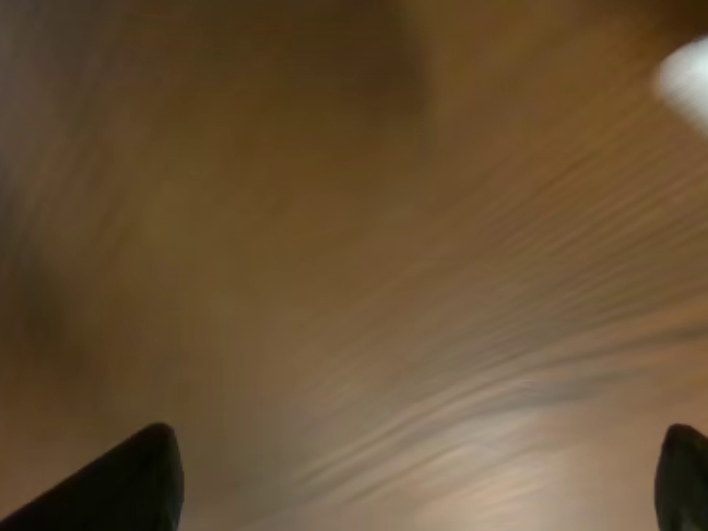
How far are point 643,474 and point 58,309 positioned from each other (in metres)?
0.249

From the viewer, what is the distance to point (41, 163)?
238 mm

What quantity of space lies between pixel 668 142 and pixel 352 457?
0.180 meters

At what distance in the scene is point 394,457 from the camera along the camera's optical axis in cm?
25.1

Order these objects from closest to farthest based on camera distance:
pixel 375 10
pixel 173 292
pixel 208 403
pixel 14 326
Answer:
pixel 375 10
pixel 173 292
pixel 208 403
pixel 14 326

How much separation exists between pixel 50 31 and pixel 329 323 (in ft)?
0.426

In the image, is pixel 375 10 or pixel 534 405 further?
pixel 534 405

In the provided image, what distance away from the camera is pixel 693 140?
137 mm

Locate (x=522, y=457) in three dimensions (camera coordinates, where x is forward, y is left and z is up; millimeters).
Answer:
(221, -61, -68)

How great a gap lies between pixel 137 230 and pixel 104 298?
0.049m

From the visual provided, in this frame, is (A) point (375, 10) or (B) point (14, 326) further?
(B) point (14, 326)

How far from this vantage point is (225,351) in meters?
0.257

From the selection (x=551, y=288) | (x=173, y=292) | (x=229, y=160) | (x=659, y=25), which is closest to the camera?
(x=659, y=25)

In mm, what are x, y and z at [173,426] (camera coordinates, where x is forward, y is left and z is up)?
(307, 84, -76)

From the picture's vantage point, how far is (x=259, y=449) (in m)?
0.288

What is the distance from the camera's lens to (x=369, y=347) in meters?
0.221

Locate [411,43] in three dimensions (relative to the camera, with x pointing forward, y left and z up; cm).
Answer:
(15.3, -1.5, 5.6)

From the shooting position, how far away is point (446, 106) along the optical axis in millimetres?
158

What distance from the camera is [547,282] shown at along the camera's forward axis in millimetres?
175

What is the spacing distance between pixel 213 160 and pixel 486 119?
9.1 centimetres

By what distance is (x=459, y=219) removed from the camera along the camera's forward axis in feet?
0.578

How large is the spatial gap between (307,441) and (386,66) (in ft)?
0.556
